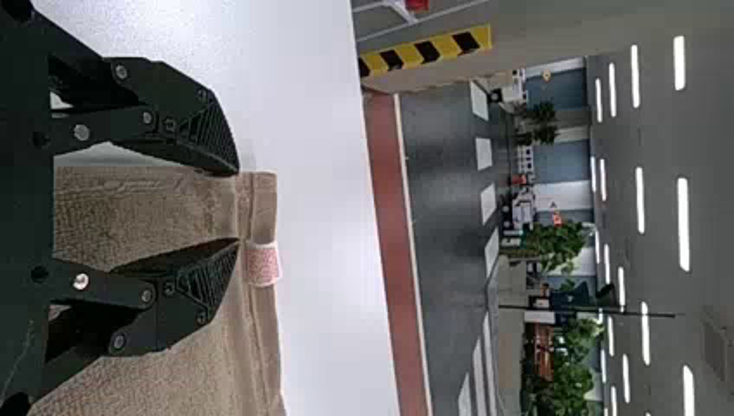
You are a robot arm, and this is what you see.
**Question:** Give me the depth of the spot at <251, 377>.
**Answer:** Roughly 22.4 cm.

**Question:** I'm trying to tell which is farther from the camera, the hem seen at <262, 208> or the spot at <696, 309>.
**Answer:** The spot at <696, 309> is more distant.

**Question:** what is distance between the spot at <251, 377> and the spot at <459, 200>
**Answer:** Estimated: 466.0 cm.

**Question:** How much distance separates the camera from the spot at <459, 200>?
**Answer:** I'd say 471.5 cm.

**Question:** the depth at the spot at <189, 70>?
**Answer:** Roughly 21.2 cm from the viewpoint.

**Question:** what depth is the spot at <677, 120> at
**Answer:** That's 498.4 cm.

